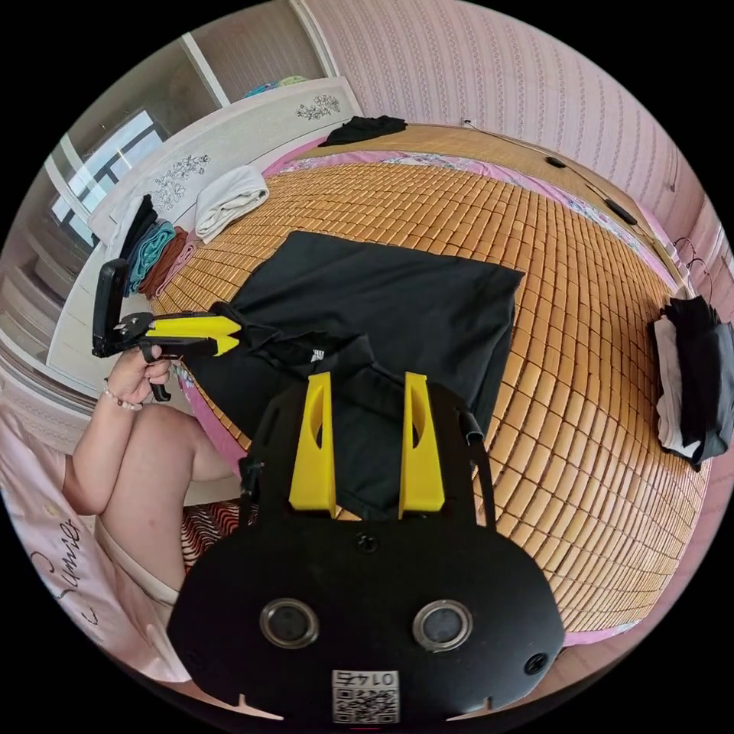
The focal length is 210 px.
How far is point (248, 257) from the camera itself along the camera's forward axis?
1.383 feet

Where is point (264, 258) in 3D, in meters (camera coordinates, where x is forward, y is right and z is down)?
(0.403, -0.228, -0.258)

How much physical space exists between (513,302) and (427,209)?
0.952 feet

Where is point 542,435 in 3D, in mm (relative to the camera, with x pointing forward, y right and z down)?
(187, 194, 67)

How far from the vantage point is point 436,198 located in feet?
1.230

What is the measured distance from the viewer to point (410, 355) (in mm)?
243

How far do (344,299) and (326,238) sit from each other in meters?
0.174

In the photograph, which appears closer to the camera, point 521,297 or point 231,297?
point 521,297

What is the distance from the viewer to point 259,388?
0.273 m

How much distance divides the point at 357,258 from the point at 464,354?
0.762 feet

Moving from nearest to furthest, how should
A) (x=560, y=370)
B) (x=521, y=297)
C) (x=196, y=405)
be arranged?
(x=560, y=370) < (x=521, y=297) < (x=196, y=405)

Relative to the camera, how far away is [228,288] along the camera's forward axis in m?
0.393

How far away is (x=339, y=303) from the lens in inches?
11.65

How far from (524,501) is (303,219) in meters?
0.673

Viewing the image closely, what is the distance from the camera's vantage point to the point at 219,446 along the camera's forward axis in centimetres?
28.0

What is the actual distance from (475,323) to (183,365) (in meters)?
0.521

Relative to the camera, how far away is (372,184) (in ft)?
1.499

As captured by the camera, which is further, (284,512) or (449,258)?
(449,258)

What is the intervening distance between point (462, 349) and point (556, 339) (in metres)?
0.145

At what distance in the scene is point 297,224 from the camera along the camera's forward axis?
0.434 meters

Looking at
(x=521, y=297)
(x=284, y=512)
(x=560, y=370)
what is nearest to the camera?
(x=284, y=512)

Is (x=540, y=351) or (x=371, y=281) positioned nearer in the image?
(x=540, y=351)

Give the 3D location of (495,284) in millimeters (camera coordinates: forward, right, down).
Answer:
(255, 179, -127)
